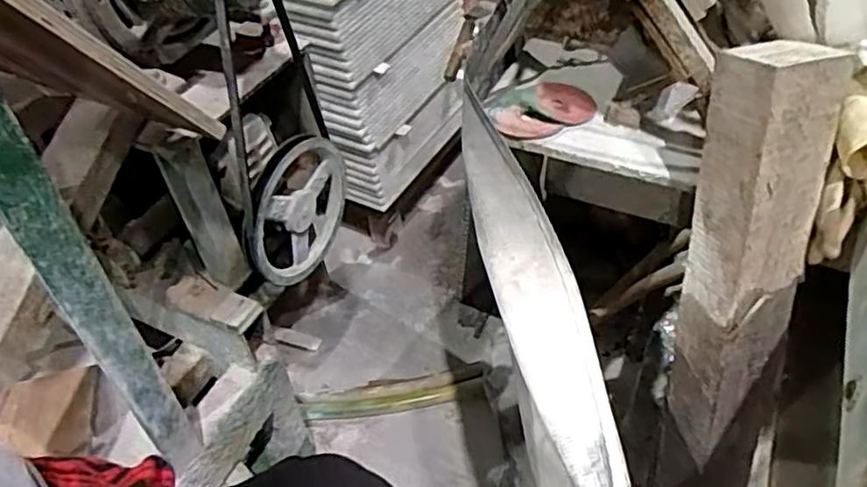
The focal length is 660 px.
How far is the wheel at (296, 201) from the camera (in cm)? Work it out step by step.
Edges: (302, 135), (291, 286)
Real size ≈ 21.1 cm
Apparent size = √((302 − 291)² + (286 − 135)²) = 151 px
Distance = focal length × real size ÷ apparent size = 660 × 21.1 ÷ 151 = 92.2 cm
